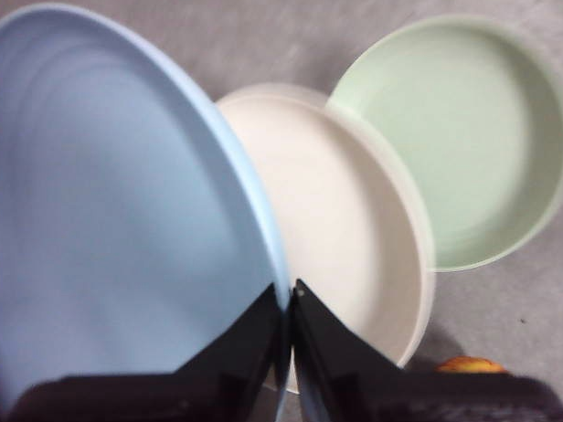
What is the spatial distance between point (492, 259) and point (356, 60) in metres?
0.19

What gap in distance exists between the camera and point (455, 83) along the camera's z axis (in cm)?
32.5

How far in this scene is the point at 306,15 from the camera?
0.45 metres

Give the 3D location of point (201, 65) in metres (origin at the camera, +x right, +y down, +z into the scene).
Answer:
(-0.083, -0.151, 0.433)

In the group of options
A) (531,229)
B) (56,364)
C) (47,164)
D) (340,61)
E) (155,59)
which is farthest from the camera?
(340,61)

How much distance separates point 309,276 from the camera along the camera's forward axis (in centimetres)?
28.1

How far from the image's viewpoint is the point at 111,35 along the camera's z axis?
143 millimetres

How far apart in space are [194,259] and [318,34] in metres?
0.36

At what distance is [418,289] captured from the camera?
0.22 metres

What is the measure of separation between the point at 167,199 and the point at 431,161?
0.845ft

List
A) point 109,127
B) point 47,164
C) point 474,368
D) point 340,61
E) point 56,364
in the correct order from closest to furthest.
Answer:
point 109,127 < point 47,164 < point 56,364 < point 474,368 < point 340,61

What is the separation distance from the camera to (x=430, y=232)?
356 mm

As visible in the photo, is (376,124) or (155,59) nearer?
(155,59)

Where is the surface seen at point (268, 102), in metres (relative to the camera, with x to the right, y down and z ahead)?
(-0.008, -0.063, 0.242)

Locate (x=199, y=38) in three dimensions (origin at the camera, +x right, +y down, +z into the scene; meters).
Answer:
(-0.087, -0.184, 0.444)

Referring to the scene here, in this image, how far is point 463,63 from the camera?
31.6 cm

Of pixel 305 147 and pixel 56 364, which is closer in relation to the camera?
pixel 56 364

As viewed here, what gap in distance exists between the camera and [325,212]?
0.26 meters

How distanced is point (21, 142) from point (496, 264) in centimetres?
42.2

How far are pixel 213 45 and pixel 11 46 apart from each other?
305mm

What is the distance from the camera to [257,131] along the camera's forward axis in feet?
0.85

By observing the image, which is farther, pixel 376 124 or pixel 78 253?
pixel 376 124

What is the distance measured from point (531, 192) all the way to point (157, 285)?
28.2 cm
